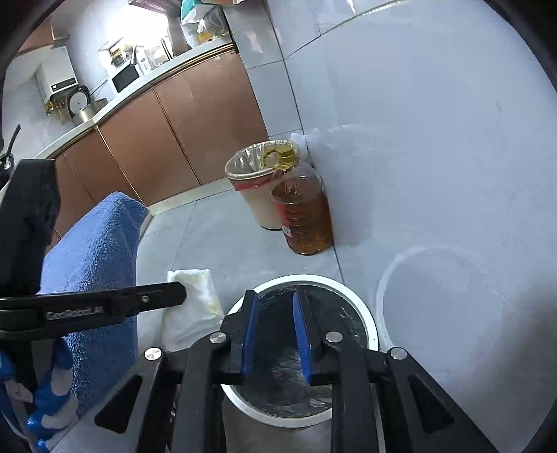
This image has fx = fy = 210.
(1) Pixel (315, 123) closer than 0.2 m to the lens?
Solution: No
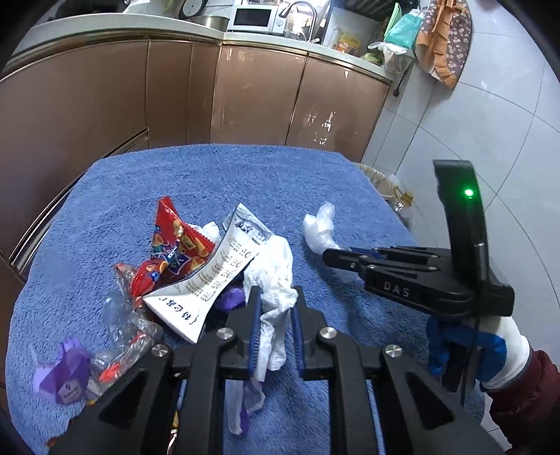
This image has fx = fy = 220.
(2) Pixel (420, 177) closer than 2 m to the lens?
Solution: Yes
